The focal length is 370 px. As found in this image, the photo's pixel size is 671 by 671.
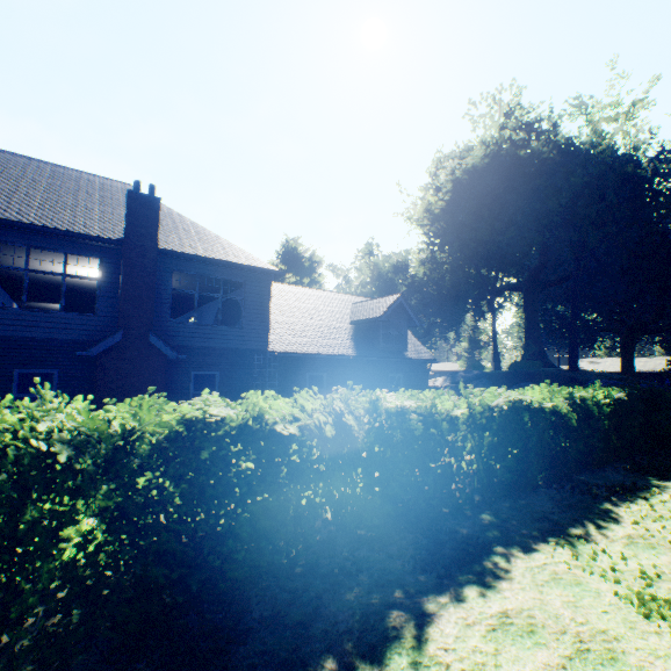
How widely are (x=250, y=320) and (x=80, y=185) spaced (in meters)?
8.89

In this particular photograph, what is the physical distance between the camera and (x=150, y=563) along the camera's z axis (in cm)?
435

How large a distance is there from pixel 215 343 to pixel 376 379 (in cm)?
848

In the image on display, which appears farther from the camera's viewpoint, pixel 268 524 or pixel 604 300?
pixel 604 300

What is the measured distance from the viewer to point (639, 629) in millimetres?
3986

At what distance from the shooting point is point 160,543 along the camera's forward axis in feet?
14.4

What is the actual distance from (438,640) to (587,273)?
176 ft

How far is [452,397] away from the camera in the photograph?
30.5 ft

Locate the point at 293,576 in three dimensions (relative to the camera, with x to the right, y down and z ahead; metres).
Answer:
(-0.56, 3.25, 5.00)

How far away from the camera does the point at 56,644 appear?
12.6 feet

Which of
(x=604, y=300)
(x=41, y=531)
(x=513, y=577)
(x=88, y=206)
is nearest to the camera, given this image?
(x=41, y=531)

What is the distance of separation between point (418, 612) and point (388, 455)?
9.24 feet

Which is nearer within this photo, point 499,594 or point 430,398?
point 499,594

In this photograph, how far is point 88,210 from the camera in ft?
45.4

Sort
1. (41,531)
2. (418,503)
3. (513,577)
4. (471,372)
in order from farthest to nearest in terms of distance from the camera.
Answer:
(471,372)
(418,503)
(513,577)
(41,531)

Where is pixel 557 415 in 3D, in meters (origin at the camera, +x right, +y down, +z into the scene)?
(6.19, 2.22, 10.15)

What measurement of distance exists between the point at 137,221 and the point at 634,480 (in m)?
17.0

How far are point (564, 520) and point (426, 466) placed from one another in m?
2.79

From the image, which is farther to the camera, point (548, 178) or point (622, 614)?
point (548, 178)

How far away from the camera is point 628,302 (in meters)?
45.5

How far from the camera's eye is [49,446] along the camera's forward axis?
396cm

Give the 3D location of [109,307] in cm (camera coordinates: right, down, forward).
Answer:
(-762, -94, 1277)

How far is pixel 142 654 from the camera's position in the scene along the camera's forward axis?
389 centimetres
